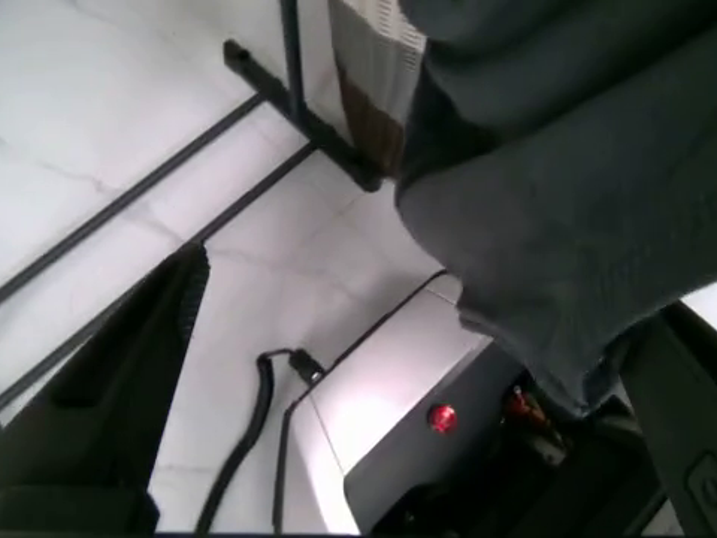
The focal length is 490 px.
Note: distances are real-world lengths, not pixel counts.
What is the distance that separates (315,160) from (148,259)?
1.097 ft

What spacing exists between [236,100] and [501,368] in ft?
2.22

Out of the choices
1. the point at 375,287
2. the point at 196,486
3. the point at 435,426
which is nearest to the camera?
the point at 435,426

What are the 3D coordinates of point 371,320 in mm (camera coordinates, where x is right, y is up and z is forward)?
(20, -86, 804)

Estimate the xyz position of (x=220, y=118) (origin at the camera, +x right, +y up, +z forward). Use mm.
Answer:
(-255, 277, 890)

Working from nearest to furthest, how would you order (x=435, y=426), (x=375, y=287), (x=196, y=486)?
(x=435, y=426), (x=196, y=486), (x=375, y=287)

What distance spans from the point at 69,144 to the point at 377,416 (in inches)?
29.40

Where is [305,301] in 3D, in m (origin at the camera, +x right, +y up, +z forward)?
(-0.088, -0.054, 0.804)

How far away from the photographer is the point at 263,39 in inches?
37.30

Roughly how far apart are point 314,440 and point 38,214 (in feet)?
2.13

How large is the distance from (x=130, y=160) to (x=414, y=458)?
698mm

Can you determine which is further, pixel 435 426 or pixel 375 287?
pixel 375 287

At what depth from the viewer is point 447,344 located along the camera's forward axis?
1.743 feet

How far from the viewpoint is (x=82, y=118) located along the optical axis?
87.5 centimetres

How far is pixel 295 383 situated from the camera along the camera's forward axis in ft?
2.49

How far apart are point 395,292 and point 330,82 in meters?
0.42

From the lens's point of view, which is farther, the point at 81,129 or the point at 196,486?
the point at 81,129

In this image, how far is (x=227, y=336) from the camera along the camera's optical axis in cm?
77.6

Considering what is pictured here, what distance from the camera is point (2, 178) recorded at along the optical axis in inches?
32.72

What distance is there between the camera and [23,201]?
2.694 ft

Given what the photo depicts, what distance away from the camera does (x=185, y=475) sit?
0.71 meters

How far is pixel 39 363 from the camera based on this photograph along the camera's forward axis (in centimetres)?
73.8
